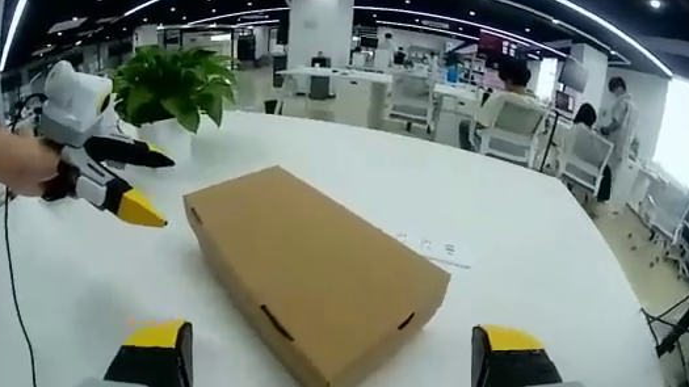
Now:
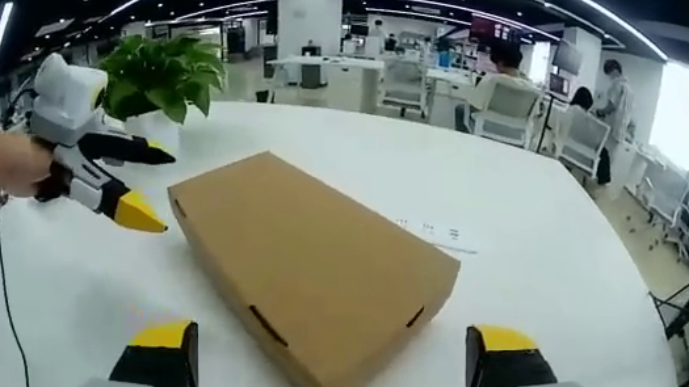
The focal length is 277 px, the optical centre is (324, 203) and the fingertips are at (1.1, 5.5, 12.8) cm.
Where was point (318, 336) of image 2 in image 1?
[320, 334]
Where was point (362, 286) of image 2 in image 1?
[360, 292]
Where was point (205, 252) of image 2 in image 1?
[220, 259]
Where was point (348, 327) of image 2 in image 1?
[346, 327]
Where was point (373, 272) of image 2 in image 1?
[370, 280]
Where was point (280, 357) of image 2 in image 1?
[284, 352]
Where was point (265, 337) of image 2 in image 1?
[272, 334]
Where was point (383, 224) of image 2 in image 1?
[381, 238]
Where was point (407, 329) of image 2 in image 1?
[399, 332]
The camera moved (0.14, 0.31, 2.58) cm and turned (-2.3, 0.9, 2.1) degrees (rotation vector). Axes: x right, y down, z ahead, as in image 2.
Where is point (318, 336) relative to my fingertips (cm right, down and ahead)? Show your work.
In image 1: (320, 334)
Lens distortion: small
With the camera's turn undone = (320, 334) rotated by (2.3, -0.9, -2.1) degrees = (320, 321)
Parallax in y = 321 - 336 = -15 px
Pixels from centre = 321 - 203 = 118 px
Depth = (focal length * move down - pixels from centre * move ahead) / parallax = (277 * 0.31 - 118 * 2.58) / (-15) = (85.87 - 304.44) / (-15) = -218.57 / (-15) = 14.6 cm
Right of the camera ~ -0.4 cm
Down from the camera ~ 7.7 cm
From the fingertips = (right, down, depth) - fingertips = (-0.4, 7.7, 14.6) - (1.1, 5.5, 12.8) = (-1.5, 2.2, 1.8) cm
If I closed now, would that point be between the fingertips? no
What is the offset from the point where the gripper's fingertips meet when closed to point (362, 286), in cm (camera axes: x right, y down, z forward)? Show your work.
In image 1: (360, 292)
Lens distortion: small
With the camera's turn undone = (360, 292) rotated by (2.3, -0.9, -2.1) degrees = (358, 278)
Parallax in y = 278 - 286 = -8 px, too small to triangulate
Estimated depth ~ 19.0 cm
Right of the camera ~ 2.7 cm
Down from the camera ~ 6.0 cm
From the fingertips = (right, down, depth) - fingertips = (2.7, 6.0, 19.0) - (1.1, 5.5, 12.8) = (1.6, 0.5, 6.2) cm
If I closed now, would that point be between the fingertips? no
